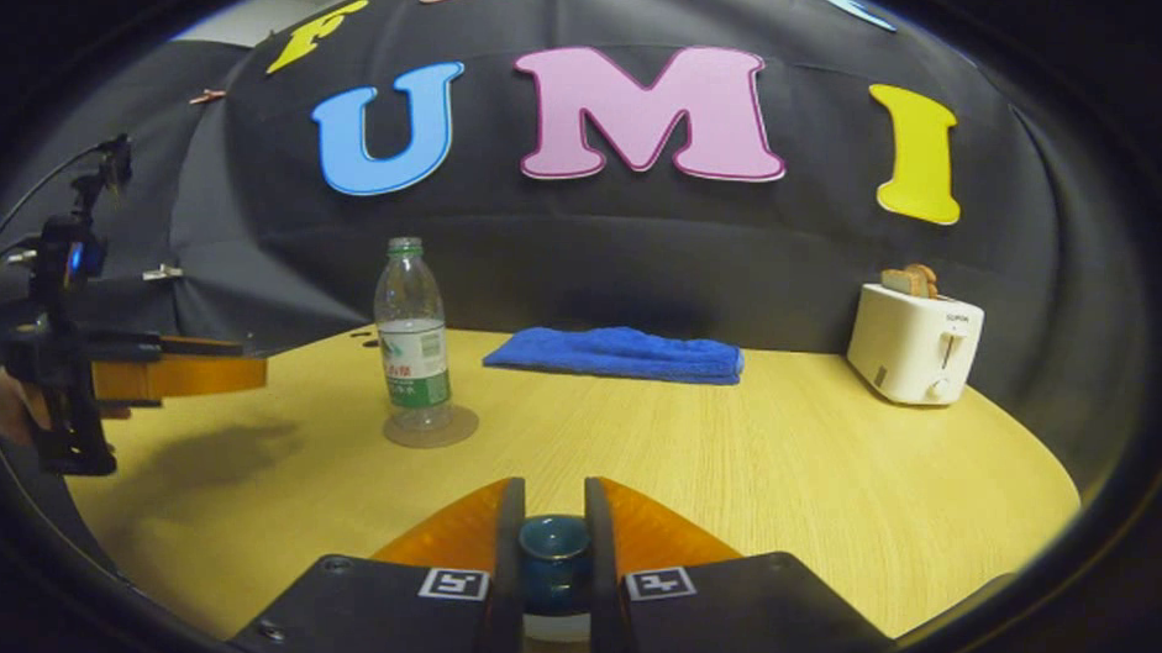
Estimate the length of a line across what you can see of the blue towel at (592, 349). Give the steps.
Physical span ≈ 36.9 cm
Edges: (505, 342), (742, 362)
Span in the image = √((742 − 505)² + (362 − 342)²) = 238 px
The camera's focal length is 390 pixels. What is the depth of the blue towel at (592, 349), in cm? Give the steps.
Depth = focal length × physical span / span in the image = 390 × 36.9 / 238 = 60.5 cm
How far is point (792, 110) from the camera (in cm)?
40.6
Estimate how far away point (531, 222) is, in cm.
60.0
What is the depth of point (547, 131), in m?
0.531
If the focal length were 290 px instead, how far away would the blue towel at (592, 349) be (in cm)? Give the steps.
Depth = focal length × physical span / span in the image = 290 × 36.9 / 238 = 45.0 cm
